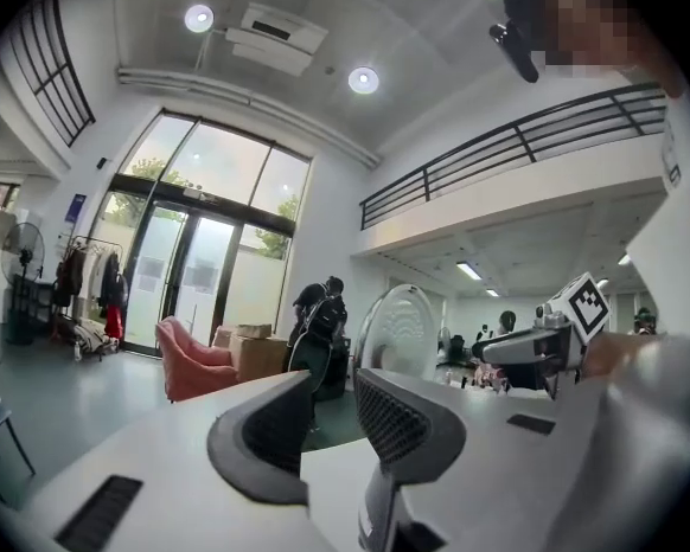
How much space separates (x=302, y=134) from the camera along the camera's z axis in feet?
10.10

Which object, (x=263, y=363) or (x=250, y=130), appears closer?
(x=263, y=363)

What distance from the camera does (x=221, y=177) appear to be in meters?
2.57

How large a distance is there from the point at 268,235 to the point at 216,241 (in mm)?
907

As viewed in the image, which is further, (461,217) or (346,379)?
(346,379)

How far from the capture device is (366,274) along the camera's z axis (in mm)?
3801

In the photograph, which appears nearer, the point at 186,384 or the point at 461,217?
the point at 186,384

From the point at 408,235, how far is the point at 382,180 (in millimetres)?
1853

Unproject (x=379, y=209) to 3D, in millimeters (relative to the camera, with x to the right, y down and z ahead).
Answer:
(702, -1338, 3446)

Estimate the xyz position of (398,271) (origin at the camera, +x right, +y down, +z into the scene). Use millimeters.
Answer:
(1347, -108, 4392)

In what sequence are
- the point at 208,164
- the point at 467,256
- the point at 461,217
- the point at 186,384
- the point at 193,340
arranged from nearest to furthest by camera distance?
the point at 186,384 → the point at 193,340 → the point at 461,217 → the point at 208,164 → the point at 467,256

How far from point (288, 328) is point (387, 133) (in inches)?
174.03

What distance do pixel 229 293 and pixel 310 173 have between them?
2.82 metres

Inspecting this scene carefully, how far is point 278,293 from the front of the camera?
2.99 meters

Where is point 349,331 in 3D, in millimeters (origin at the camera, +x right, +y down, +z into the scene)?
(87, 1079, 3398)

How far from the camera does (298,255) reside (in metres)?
3.03

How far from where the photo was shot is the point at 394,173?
11.008 feet

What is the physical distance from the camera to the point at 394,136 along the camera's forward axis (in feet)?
10.93

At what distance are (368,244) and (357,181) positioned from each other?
182.0 centimetres

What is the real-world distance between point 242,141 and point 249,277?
282.7cm

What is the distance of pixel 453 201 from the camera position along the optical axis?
2.00 metres

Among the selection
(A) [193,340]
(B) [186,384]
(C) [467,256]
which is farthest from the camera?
(C) [467,256]

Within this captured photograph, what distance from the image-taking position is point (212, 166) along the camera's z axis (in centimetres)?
248.7
